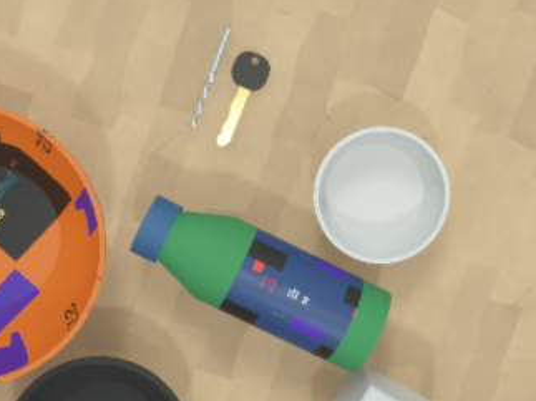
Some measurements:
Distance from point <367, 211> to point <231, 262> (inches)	3.2 in
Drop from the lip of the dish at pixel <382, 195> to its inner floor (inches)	0.9 in
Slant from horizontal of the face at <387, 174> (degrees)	0°
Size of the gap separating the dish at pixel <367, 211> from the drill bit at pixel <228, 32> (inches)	2.6 in
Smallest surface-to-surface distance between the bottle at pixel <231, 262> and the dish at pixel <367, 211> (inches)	0.3 in
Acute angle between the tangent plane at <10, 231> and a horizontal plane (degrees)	0°
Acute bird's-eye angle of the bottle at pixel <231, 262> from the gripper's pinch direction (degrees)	25°
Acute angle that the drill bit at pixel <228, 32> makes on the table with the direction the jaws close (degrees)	71°
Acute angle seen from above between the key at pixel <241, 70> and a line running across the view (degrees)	67°
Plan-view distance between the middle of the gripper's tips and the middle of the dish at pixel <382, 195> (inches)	2.6 in
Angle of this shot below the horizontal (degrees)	86°
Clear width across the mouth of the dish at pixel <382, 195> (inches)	2.4 in
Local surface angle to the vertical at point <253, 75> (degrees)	90°
